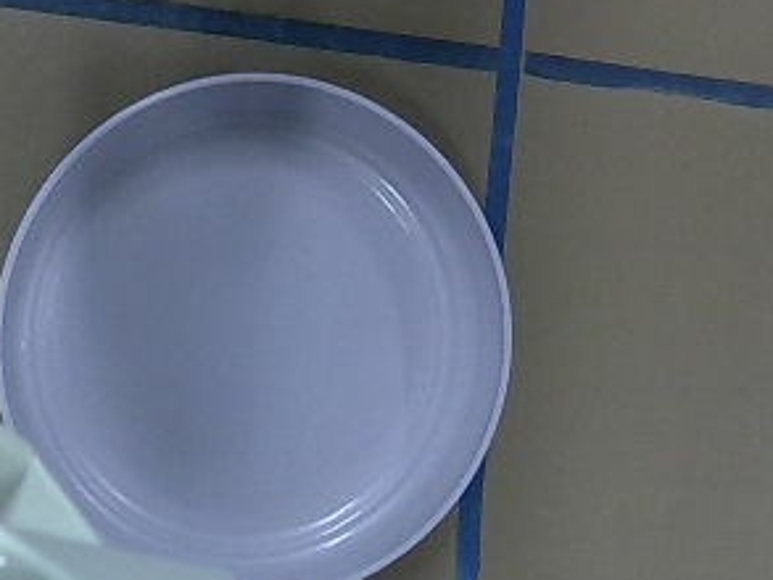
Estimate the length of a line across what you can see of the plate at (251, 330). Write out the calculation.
Real span ≈ 19.8 cm
Edges: (17, 232), (494, 423)
Span in the image = √((494 − 17)² + (423 − 232)²) = 514 px
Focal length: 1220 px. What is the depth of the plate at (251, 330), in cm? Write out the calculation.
Depth = focal length × real span / span in the image = 1220 × 19.8 / 514 = 47.0 cm
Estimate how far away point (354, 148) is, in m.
0.472
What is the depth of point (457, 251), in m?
0.481
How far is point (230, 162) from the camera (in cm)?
46.9
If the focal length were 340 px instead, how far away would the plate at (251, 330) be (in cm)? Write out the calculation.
Depth = focal length × real span / span in the image = 340 × 19.8 / 514 = 13.1 cm
